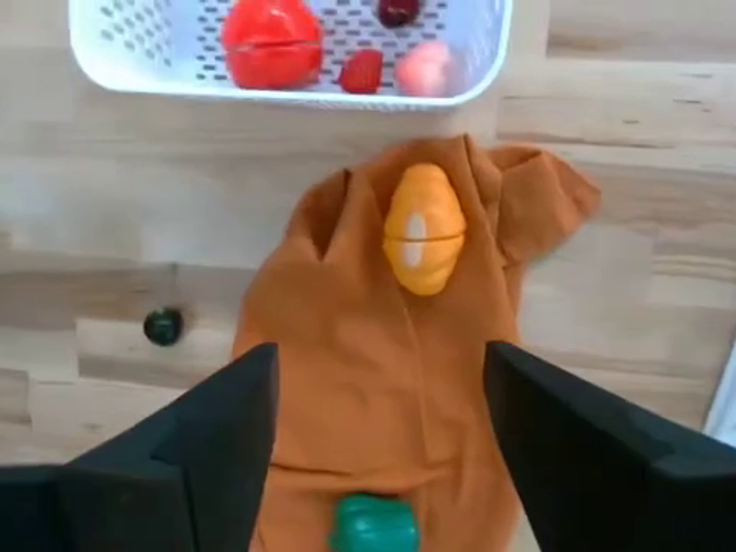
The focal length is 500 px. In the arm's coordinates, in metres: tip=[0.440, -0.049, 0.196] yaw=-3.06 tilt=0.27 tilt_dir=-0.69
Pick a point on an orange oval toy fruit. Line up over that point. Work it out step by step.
Orange oval toy fruit: at (423, 227)
Spot straight below the gripper: (422, 260)
Offset right in the picture ≈ 0.000 m
Offset up in the picture ≈ 0.018 m
Picture right, in the arm's axes = (cos(yaw), sin(yaw)) = (cos(-3.06), sin(-3.06)) = (-0.997, -0.082)
Picture up, in the arm's axes = (-sin(yaw), cos(yaw)) = (0.082, -0.997)
Move = offset right * picture right + offset up * picture up = 0.000 * (-0.997, -0.082) + 0.018 * (0.082, -0.997) = (0.001, -0.018) m
Target = tip + move = (0.440, -0.049) + (0.001, -0.018) = (0.441, -0.067) m
Length of the move = sqrt(0.001^2 + (-0.018)^2) = 0.018 m
Lined up before moving (within 0.02 m)? 0.018 < 0.02, so yes
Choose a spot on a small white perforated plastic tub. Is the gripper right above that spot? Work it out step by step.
Small white perforated plastic tub: at (186, 46)
Spot straight below the gripper: (422, 260)
Offset right in the picture ≈ -0.144 m
Offset up in the picture ≈ 0.123 m
Picture right, in the arm's axes = (cos(yaw), sin(yaw)) = (cos(-3.06), sin(-3.06)) = (-0.997, -0.082)
Picture up, in the arm's axes = (-sin(yaw), cos(yaw)) = (0.082, -0.997)
Move = offset right * picture right + offset up * picture up = -0.144 * (-0.997, -0.082) + 0.123 * (0.082, -0.997) = (0.154, -0.111) m
Target = tip + move = (0.440, -0.049) + (0.154, -0.111) = (0.594, -0.160) m
Length of the move = sqrt(0.154^2 + (-0.111)^2) = 0.190 m
Lined up (within 0.02 m)? 0.190 >= 0.02, so no
